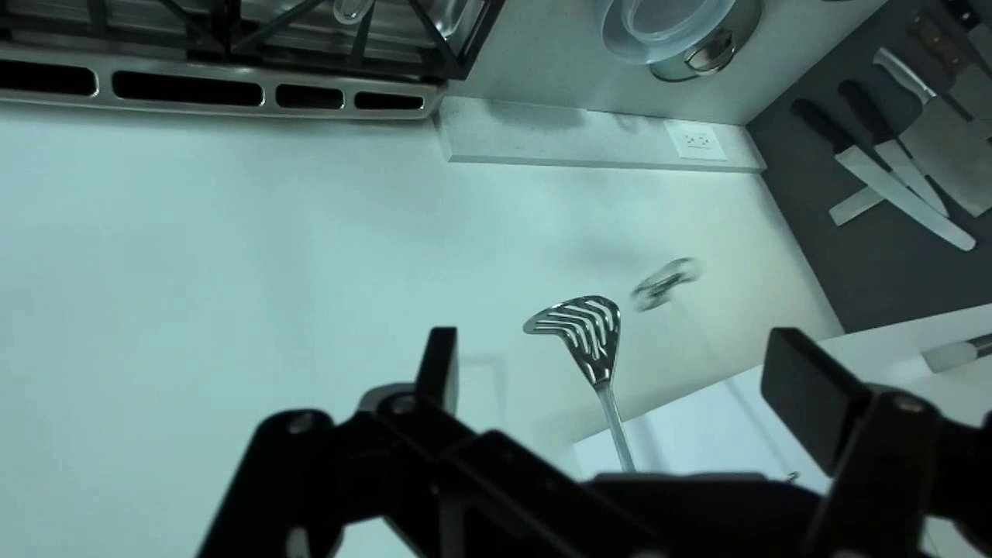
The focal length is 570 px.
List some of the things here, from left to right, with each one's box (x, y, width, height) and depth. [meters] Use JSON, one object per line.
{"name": "gas stove", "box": [0, 0, 505, 119], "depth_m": 0.649}
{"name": "slotted metal spatula", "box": [523, 295, 112, 177], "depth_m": 0.550}
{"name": "white cutting board", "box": [574, 367, 255, 126], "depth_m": 0.469}
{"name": "white electrical outlet", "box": [665, 120, 63, 41], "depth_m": 1.049}
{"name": "black handled knife", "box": [791, 99, 185, 152], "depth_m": 0.980}
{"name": "black handled knife", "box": [838, 81, 110, 135], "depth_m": 0.927}
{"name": "metal cleaver", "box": [873, 47, 119, 169], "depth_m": 0.863}

